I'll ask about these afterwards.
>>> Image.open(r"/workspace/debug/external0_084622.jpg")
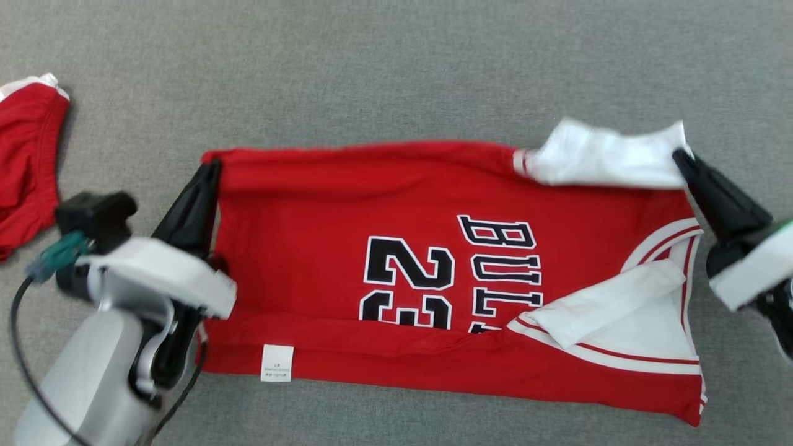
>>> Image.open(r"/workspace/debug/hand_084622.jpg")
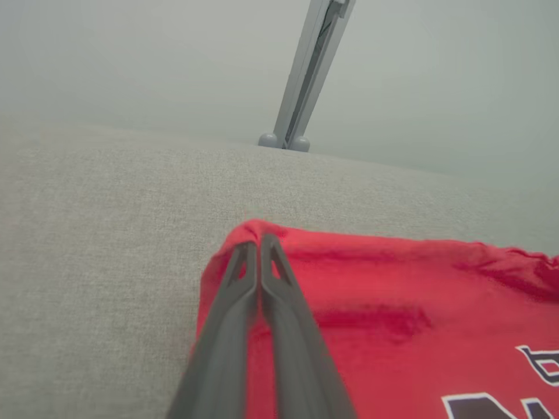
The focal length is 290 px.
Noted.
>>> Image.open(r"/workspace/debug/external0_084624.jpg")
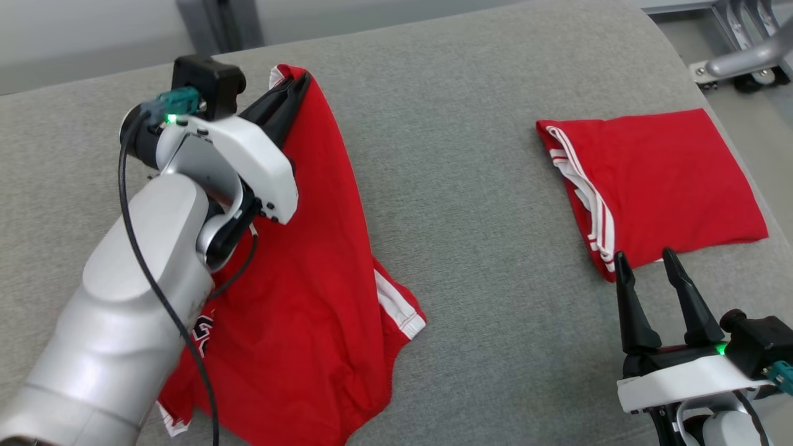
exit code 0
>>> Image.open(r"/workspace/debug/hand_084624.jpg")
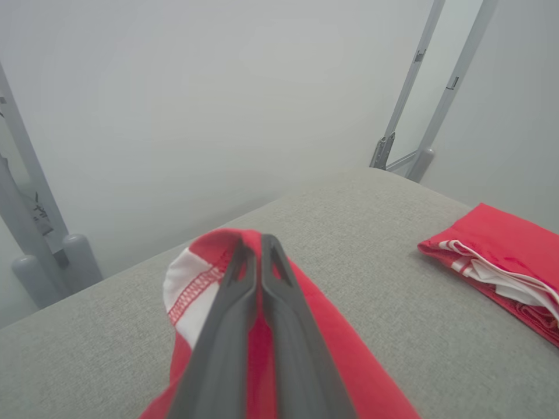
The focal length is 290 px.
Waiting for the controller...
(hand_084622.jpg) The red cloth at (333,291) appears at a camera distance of 17cm.
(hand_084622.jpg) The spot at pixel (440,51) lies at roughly 54cm from the camera.
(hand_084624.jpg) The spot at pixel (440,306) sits 29cm from the camera.
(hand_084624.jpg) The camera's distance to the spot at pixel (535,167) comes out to 77cm.
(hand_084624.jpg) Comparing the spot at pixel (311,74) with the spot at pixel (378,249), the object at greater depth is the spot at pixel (311,74).
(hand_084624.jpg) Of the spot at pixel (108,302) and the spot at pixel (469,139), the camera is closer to the spot at pixel (108,302).
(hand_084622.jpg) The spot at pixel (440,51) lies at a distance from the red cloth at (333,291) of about 57cm.
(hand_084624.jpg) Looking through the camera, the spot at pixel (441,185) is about 97cm away.
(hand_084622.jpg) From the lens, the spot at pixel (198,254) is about 19cm away.
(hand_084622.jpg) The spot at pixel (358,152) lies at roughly 69cm from the camera.
